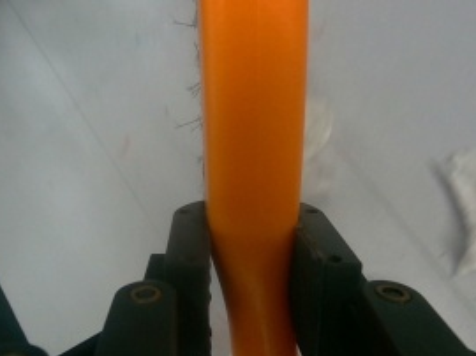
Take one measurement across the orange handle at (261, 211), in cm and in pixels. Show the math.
Actual size ≈ 2.2 cm
Edge pixels: (207, 211), (297, 211)
Size in the image = 297 - 207 = 90 px
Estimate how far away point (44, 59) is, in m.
0.216
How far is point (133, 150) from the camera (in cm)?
19.6
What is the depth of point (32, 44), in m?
0.219
